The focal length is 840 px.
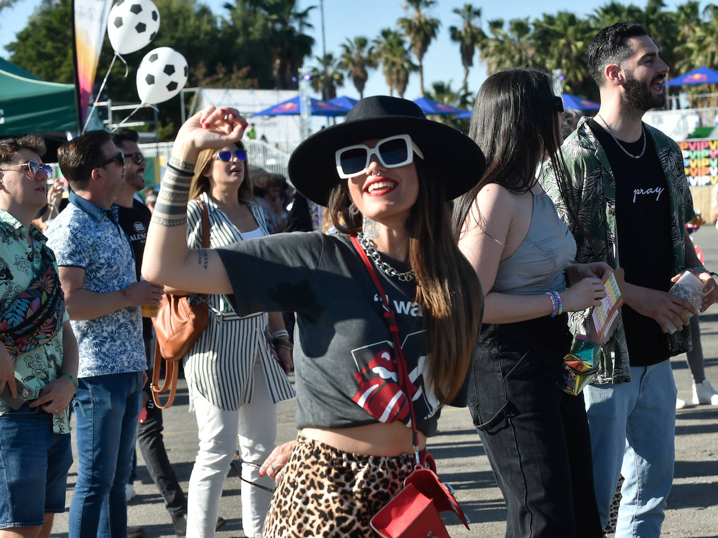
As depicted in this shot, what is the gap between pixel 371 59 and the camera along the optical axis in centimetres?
6083

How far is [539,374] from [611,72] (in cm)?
147

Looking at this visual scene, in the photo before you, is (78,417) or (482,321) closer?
(482,321)

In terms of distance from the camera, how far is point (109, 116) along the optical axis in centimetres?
1340

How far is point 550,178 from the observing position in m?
3.46

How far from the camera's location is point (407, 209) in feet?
7.76

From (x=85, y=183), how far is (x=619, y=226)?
251cm

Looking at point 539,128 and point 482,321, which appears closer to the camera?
point 482,321

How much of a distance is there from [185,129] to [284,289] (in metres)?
0.48

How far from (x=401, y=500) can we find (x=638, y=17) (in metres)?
48.9

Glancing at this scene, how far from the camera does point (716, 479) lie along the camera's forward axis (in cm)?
541

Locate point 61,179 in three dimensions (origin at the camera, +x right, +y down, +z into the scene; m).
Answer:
(-2.73, -0.83, 7.65)

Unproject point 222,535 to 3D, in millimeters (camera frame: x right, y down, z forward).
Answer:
(-780, 1521, 4762)

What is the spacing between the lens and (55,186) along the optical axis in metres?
7.55

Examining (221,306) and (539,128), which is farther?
(221,306)

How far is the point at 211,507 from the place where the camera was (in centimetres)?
407

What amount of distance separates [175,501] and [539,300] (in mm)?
2872

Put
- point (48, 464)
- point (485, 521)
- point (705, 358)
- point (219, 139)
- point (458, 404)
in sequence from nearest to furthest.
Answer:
point (219, 139)
point (458, 404)
point (48, 464)
point (485, 521)
point (705, 358)

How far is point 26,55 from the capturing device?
52.7 meters

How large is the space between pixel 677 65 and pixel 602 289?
1968 inches

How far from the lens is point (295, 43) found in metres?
61.6

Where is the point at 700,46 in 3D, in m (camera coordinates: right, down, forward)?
(18.83, -12.28, 46.35)

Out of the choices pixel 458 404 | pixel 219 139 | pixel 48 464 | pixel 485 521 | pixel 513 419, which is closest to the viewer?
pixel 219 139
